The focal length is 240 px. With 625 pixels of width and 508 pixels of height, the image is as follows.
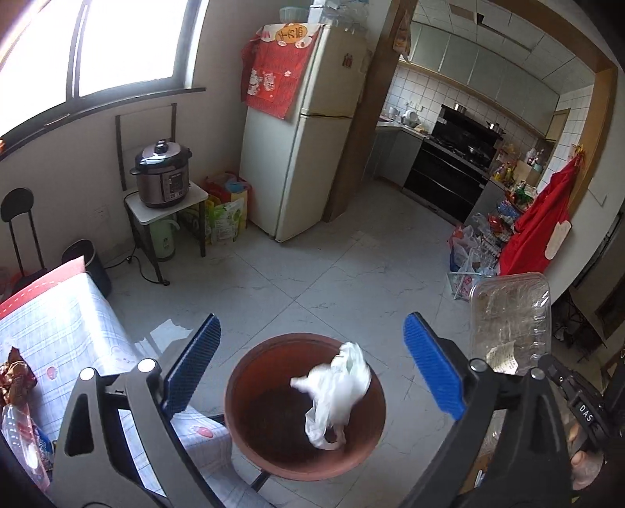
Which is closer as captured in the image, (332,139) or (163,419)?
(163,419)

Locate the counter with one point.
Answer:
(66, 317)

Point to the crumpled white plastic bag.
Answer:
(336, 391)

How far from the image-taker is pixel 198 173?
1.436 meters

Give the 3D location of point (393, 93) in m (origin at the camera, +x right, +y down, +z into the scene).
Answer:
(1.157, -2.264, 2.793)

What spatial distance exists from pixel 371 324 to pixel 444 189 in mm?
2115

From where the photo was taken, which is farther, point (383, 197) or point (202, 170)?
point (383, 197)

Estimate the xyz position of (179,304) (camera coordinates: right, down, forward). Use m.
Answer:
(-0.705, 0.285, 1.112)

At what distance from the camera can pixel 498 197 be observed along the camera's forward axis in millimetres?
2114

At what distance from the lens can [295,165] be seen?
49.70 inches

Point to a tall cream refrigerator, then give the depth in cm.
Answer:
(309,129), 115.5 cm

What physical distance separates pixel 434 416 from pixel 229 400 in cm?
120.1

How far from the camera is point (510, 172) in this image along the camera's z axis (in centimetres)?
210.8

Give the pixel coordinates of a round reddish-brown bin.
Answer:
(305, 406)

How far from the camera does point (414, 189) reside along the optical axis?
280.8 centimetres

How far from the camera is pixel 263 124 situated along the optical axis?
1.252m

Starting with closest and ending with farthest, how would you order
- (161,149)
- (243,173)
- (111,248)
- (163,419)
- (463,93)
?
(163,419), (161,149), (111,248), (243,173), (463,93)

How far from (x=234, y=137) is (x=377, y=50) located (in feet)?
3.778

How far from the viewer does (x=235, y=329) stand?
3.649 feet

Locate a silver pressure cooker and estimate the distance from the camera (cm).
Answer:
[162,178], 86.3 cm

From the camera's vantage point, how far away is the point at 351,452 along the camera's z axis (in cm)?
29.6

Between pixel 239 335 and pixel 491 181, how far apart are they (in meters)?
2.875
